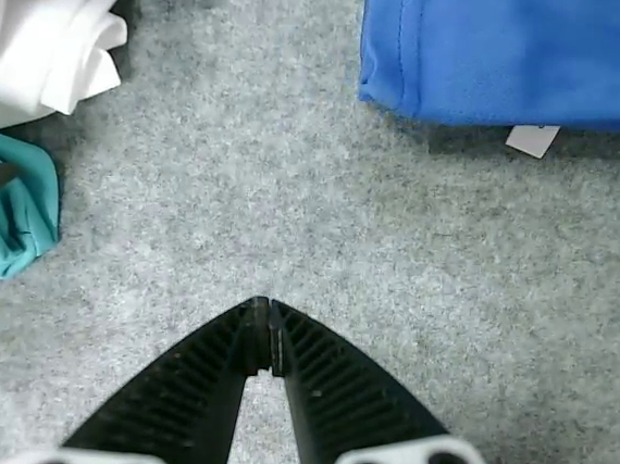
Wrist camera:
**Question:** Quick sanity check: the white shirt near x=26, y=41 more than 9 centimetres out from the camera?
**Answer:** yes

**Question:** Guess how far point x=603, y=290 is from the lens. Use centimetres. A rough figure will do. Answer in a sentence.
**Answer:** It's roughly 19 centimetres from the lens.

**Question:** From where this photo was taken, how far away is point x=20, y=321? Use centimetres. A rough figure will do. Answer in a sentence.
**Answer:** I'd say 20 centimetres.

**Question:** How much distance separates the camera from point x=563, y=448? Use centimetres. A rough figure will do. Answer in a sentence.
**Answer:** Point x=563, y=448 sits about 20 centimetres away.

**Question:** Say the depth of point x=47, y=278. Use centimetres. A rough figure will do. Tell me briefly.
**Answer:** Around 19 centimetres.

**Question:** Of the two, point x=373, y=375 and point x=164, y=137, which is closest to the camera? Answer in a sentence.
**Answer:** Pretty sure it's point x=373, y=375.

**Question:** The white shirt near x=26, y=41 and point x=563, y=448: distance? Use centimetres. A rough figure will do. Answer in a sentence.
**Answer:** It's about 25 centimetres.

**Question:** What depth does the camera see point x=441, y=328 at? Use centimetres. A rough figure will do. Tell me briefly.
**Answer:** Depth: 20 centimetres.

